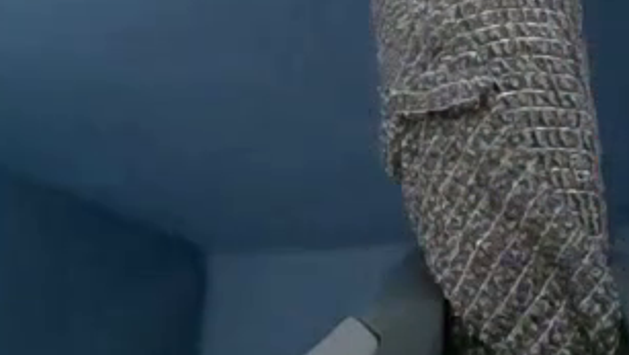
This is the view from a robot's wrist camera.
**Distance of the surface at <572, 103> from the lens in cm? Number only.**
7.6

**Distance of the surface at <322, 294> from the lens in cm? Number only.**
35.3

**Distance of the surface at <539, 251> from the lens in cm? Number only.**
7.2

**Distance of the surface at <425, 138> from the lens in cm? Number only.**
8.1

**Distance of the surface at <541, 29> from the lens in cm? Number only.**
7.7

